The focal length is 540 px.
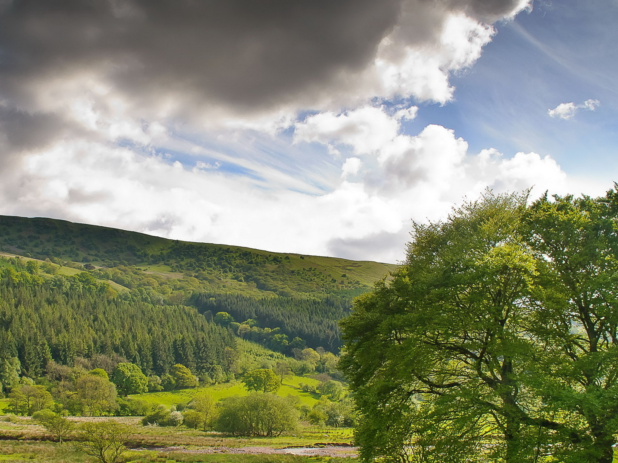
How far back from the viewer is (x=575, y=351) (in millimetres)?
30302

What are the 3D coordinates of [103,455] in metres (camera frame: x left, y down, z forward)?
(20.06, 21.86, 50.30)

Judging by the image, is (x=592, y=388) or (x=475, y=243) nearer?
(x=592, y=388)

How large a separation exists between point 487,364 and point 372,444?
7414 millimetres

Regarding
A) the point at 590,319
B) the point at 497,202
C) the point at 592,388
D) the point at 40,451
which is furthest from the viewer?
the point at 40,451

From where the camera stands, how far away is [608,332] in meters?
29.6

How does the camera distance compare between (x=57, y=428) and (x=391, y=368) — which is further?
(x=57, y=428)

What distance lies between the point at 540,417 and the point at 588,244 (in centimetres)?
882

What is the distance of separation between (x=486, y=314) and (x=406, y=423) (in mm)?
7032

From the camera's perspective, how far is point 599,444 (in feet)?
84.2

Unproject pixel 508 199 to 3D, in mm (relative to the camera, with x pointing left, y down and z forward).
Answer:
(-12121, -1890, 35183)

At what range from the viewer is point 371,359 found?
3143 centimetres

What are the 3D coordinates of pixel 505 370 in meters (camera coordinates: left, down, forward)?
(-10.09, 7.30, 29.32)

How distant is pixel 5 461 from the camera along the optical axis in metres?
50.2

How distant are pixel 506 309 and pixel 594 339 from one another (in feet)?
14.9

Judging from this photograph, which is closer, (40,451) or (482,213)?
(482,213)

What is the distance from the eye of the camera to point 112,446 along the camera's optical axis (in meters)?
54.0

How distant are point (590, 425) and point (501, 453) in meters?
4.22

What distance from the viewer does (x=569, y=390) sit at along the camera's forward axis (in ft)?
81.5

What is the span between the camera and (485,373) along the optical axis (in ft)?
102

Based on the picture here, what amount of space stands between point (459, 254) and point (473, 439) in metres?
9.13

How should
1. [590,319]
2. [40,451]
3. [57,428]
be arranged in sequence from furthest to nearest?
[57,428], [40,451], [590,319]

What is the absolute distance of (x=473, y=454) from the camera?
27.0 m
